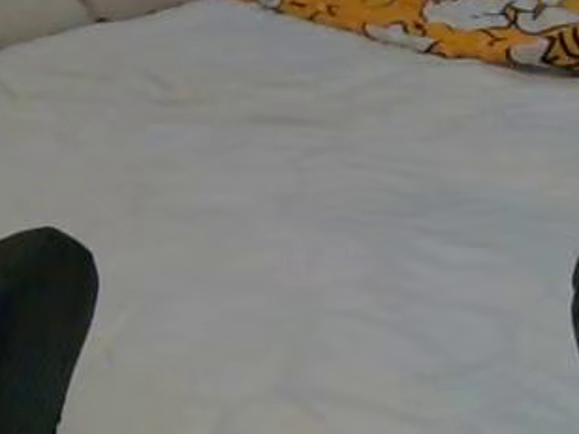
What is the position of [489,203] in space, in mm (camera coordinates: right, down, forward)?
(160, -10, 615)

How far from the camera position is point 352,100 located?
2.759 ft

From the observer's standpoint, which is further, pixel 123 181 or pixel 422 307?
pixel 123 181

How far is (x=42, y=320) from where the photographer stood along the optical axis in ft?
0.276

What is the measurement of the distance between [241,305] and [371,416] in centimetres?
13.1

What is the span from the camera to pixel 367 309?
49.6cm

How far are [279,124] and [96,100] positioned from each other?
0.241 metres

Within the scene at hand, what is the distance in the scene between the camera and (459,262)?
0.544 m

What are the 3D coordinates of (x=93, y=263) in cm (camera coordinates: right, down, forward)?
(-2.7, 0.7, 10.7)

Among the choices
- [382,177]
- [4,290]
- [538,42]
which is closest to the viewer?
[4,290]

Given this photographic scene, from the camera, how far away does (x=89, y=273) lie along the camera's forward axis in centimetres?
10.5

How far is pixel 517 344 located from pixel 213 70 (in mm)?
608

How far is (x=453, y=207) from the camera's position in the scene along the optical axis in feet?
2.021

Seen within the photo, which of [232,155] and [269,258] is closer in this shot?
[269,258]

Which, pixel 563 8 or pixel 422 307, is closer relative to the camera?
pixel 422 307

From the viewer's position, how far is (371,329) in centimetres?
47.7

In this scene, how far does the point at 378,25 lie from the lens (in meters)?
1.047

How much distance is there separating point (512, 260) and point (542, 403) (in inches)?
5.76

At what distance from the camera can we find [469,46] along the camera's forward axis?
94.6cm

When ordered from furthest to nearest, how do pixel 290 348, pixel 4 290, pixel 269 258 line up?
pixel 269 258
pixel 290 348
pixel 4 290

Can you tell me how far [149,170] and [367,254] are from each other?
0.841ft

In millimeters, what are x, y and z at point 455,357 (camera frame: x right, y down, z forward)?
(97, 82, 450)

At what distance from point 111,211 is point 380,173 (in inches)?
9.21
